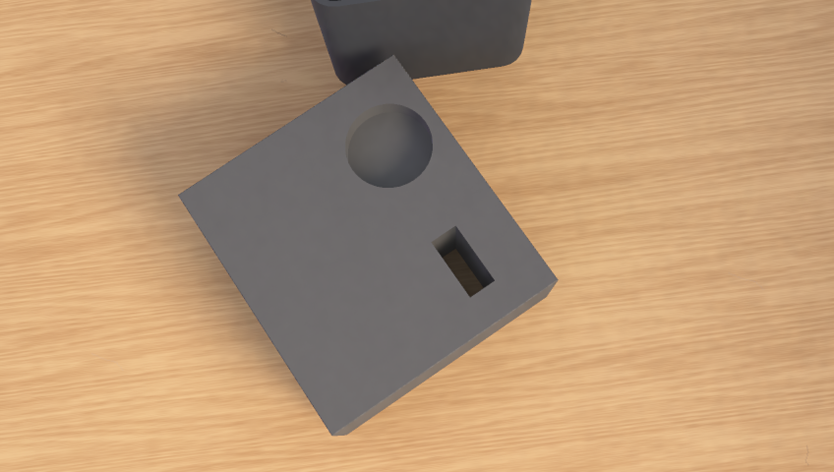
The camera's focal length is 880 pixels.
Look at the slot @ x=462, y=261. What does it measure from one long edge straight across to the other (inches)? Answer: Around 0.6 inches.
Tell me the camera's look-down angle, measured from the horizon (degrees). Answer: Around 78°.
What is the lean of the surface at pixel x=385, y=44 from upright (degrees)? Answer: Around 0°.
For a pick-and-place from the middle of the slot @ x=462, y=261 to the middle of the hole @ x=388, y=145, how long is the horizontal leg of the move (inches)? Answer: Around 2.9 inches.
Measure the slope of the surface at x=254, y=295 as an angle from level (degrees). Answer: Around 0°.
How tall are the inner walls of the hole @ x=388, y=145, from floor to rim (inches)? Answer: Around 0.5 inches.
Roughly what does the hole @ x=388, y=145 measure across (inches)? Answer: Around 1.8 inches.
